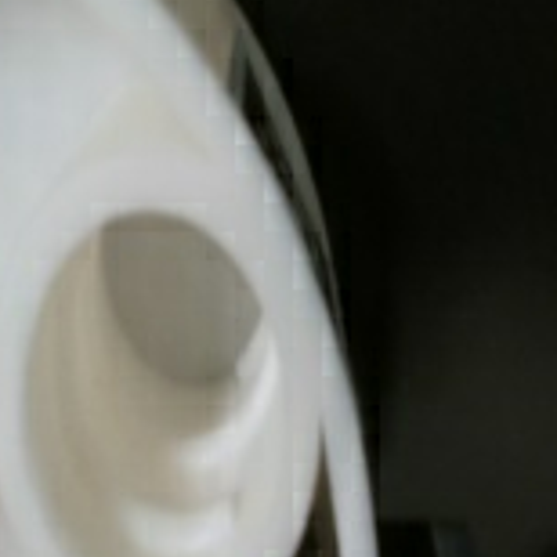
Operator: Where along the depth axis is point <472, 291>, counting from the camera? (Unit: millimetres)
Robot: The camera is 89 mm from point <472, 291>.
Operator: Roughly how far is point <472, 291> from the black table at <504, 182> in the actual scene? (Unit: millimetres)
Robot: Roughly 11 mm in a straight line.
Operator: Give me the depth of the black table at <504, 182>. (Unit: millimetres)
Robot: 85 mm, roughly.
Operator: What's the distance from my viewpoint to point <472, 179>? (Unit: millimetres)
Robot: The camera is 85 mm from point <472, 179>.
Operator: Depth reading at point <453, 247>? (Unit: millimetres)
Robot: Approximately 87 mm.
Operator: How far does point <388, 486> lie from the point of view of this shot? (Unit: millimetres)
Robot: Roughly 96 mm.
